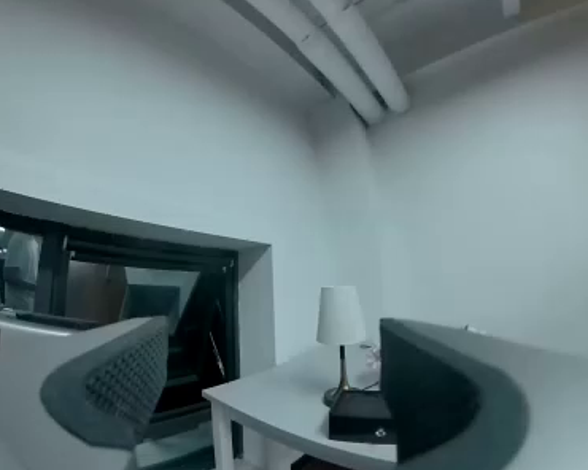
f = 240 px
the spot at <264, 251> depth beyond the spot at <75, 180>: 0.69 m
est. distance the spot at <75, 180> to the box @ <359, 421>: 1.03 m
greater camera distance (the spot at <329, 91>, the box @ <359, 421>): the spot at <329, 91>
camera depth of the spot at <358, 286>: 1.53 m
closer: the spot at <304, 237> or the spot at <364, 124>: the spot at <304, 237>
